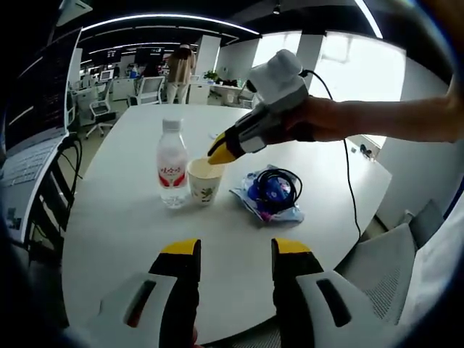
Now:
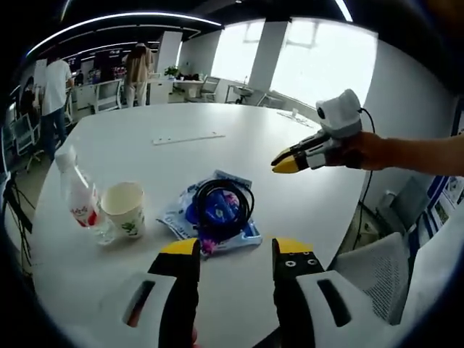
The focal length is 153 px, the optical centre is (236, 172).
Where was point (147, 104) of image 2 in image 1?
[186, 103]
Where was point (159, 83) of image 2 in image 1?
[199, 85]
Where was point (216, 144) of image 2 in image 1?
hidden
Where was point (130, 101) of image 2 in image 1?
[171, 99]
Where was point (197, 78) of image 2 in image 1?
[235, 84]
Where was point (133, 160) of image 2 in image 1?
[195, 148]
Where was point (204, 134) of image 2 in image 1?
hidden
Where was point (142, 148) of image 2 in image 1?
[201, 139]
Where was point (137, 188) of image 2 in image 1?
hidden
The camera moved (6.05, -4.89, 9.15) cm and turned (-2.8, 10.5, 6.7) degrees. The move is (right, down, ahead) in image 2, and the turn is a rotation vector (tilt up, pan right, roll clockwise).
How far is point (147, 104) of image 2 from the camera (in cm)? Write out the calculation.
Same point in image 1: (186, 103)
Lens distortion: too large to triangulate
Depth by eye: about 242.7 cm
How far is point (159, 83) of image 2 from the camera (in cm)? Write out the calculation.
Same point in image 1: (199, 85)
Lens distortion: too large to triangulate
Depth by eye: about 232.8 cm
